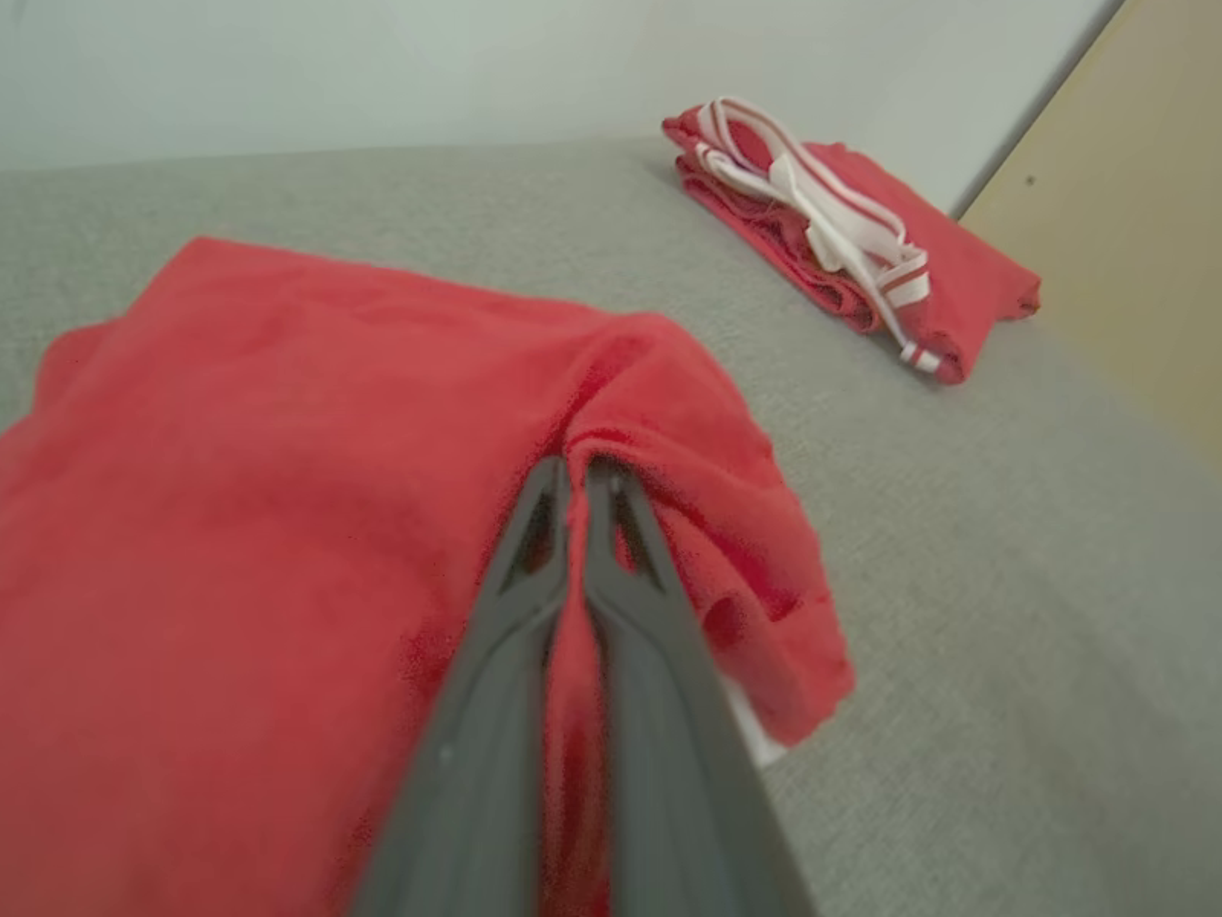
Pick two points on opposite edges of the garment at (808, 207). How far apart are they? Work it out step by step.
Physical span ≈ 19.1 cm
Edges: (680, 117), (987, 332)
Span in the image = sqrt((987 - 680)^2 + (332 - 117)^2) = 375 px
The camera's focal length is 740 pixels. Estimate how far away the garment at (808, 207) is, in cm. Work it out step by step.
Distance from the camera = focal length * physical span / span in the image = 740 * 19.1 / 375 = 37.7 cm
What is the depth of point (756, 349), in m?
0.303
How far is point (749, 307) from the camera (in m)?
0.325
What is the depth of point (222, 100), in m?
0.411
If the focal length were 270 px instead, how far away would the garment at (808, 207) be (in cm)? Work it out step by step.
Distance from the camera = focal length * physical span / span in the image = 270 * 19.1 / 375 = 13.8 cm
